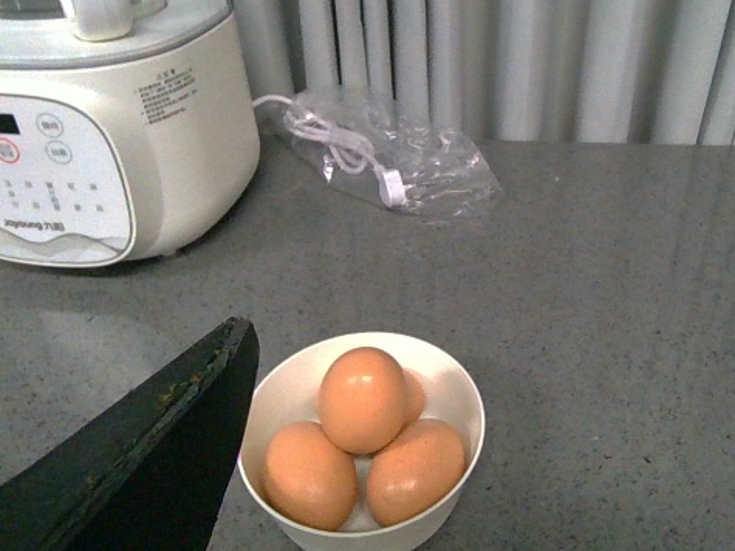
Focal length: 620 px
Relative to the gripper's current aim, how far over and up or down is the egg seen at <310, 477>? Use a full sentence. The horizontal and vertical correction to target the egg seen at <310, 477> is 70 mm to the left and 179 mm down.
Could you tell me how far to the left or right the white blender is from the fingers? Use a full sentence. The left-right offset of the white blender with respect to the end effector is 227 mm to the left.
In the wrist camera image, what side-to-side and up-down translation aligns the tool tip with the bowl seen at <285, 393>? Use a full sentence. The alignment correction needed for the bowl in the end effector's frame is 93 mm to the left and 181 mm down.
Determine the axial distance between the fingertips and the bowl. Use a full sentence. Only counting the approach direction, the bowl is forward of the fingertip plane by 153 mm.
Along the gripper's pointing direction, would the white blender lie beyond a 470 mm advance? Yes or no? no
